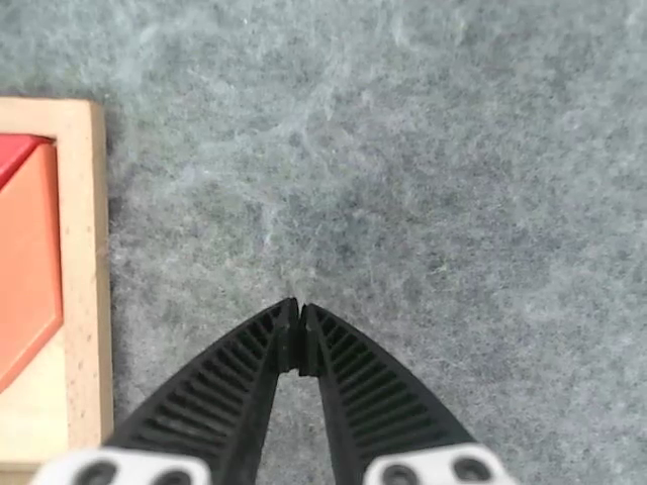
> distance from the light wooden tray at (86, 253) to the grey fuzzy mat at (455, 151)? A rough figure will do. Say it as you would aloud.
eleven centimetres
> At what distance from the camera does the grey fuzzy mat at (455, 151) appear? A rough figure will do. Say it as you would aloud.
fourteen centimetres
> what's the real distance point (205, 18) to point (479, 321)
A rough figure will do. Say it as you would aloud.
twelve centimetres
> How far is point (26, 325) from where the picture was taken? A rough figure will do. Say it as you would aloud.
thirteen centimetres
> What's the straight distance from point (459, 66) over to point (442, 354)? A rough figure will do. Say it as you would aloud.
nine centimetres
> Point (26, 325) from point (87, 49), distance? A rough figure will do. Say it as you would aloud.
eight centimetres
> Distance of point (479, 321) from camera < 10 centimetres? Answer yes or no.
no
